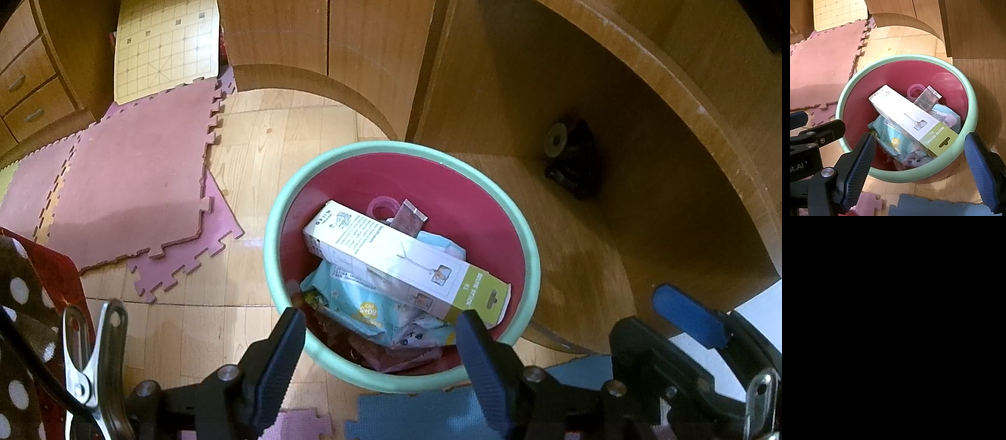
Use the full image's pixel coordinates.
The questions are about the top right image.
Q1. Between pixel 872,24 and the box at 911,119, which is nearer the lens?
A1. It's the box at 911,119.

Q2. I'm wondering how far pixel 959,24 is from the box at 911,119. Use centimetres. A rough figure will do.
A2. They're about 25 cm apart.

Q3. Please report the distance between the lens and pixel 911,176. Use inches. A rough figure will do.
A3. Somewhere near 11 in.

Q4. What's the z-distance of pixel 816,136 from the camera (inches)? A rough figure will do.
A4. Its depth is about 7 in.

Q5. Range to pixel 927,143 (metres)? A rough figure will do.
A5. Close to 0.33 m.

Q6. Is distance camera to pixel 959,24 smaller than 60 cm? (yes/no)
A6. Yes.

